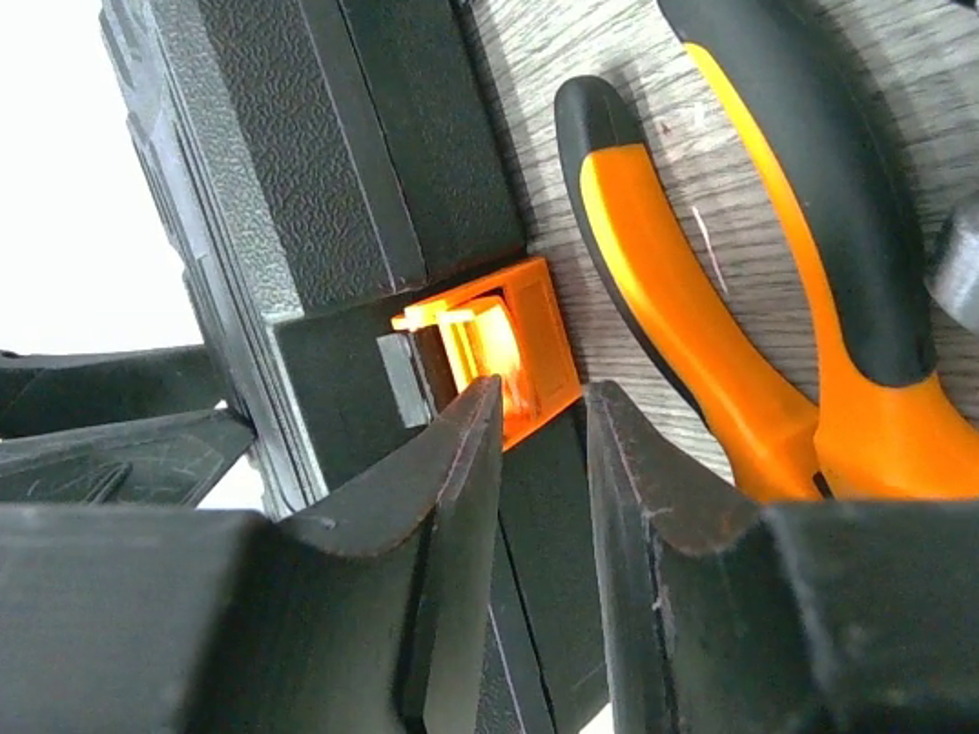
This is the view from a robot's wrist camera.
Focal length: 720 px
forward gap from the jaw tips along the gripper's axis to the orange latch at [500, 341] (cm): 1
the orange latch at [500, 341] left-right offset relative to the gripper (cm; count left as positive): 1
